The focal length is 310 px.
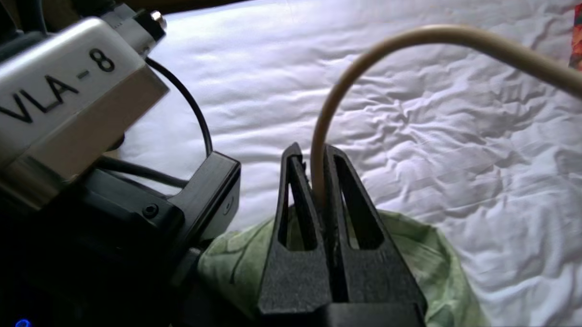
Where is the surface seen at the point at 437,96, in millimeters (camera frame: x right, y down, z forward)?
(299, -138, 627)

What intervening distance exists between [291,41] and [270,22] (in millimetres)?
71

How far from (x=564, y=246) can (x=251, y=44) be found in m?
0.69

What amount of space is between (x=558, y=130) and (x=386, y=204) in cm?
39.5

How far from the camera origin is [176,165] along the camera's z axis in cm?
54.9

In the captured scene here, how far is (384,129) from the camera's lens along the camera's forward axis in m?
0.60

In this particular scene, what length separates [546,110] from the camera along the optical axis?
2.045 ft

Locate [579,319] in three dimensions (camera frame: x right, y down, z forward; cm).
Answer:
(44.7, 24.1, 46.8)

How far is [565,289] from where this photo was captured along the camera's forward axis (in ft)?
1.59

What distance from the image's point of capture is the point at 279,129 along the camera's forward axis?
0.58 metres

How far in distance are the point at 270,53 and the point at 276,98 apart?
0.363ft

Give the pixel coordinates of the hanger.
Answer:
(351, 71)

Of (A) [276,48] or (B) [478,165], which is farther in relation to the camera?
(A) [276,48]

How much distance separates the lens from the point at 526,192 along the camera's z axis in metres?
0.55

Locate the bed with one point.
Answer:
(464, 193)

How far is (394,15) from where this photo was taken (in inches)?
27.65

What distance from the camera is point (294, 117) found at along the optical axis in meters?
0.59

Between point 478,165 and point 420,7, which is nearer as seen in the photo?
point 478,165
